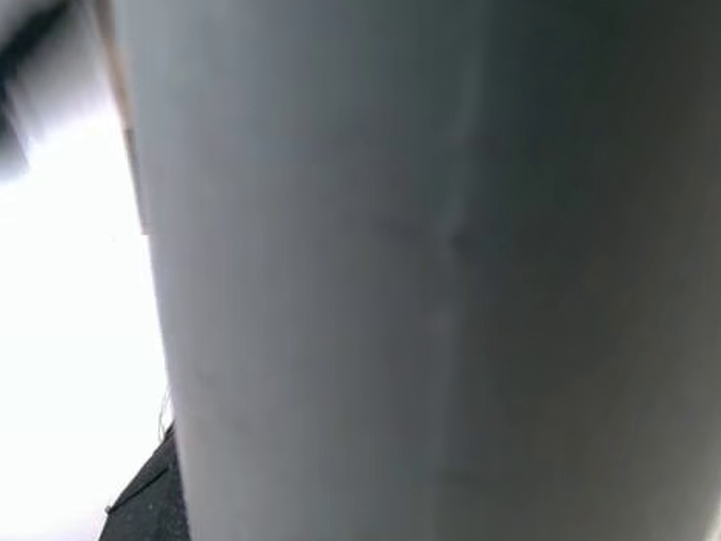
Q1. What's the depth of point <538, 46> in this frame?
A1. 1.6 inches

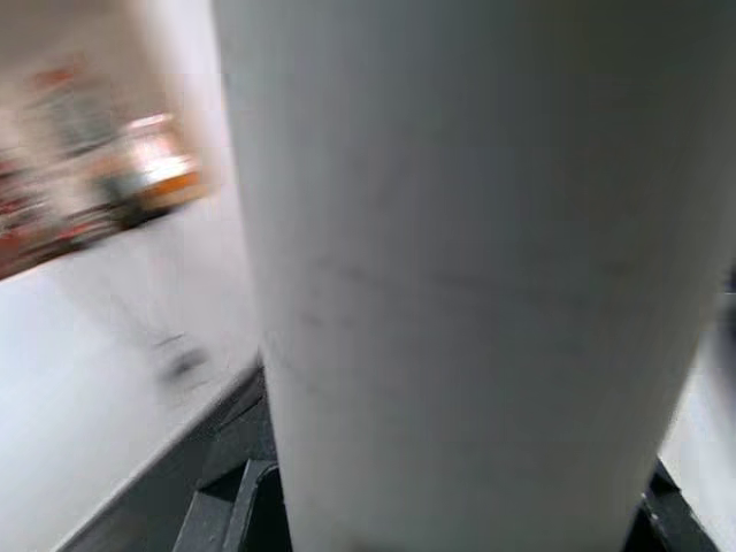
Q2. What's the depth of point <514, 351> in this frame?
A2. 1.8 inches

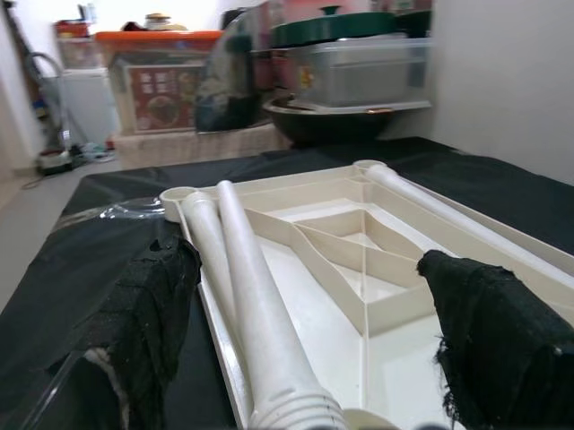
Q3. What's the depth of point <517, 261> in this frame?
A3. 14.7 inches

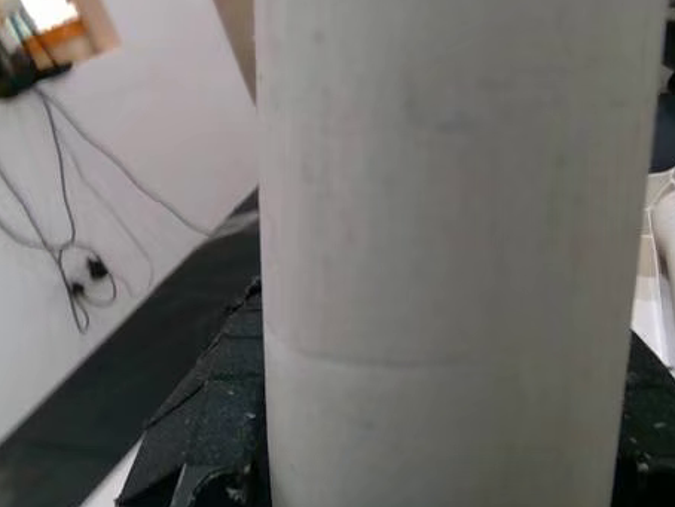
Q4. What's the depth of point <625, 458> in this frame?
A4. 2.5 inches

